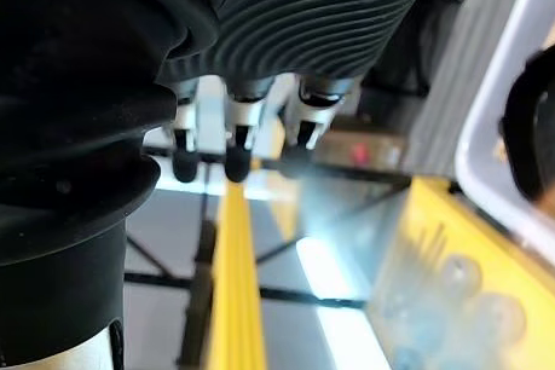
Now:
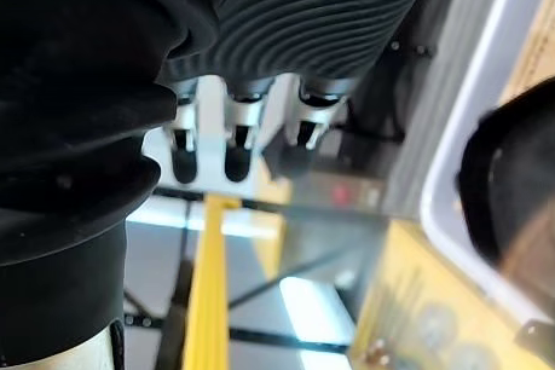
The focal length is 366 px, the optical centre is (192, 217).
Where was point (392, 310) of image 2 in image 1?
[414, 265]
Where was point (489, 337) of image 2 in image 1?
[514, 287]
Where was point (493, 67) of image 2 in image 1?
[540, 6]
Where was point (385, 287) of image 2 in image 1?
[406, 244]
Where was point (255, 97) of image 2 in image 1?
on the gripper
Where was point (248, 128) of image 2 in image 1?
on the gripper
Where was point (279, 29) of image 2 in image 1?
on the gripper
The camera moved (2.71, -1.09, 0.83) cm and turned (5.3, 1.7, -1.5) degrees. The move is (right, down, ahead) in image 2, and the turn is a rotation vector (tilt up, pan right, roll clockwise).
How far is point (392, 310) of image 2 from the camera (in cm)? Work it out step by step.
In image 1: (414, 265)
Lens distortion: small
Corrected for the turn = (414, 265) rotated by (-5.3, -1.7, 1.5) degrees = (401, 305)
Disparity in x = 401 − 392 = 9 px, too small to triangulate
Depth by eye ≈ 90.9 cm
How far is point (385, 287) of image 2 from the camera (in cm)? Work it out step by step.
In image 1: (406, 244)
Lens distortion: small
Corrected for the turn = (406, 244) rotated by (-5.3, -1.7, 1.5) degrees = (393, 283)
Disparity in x = 393 − 385 = 8 px, too small to triangulate
Depth by eye ≈ 95.5 cm
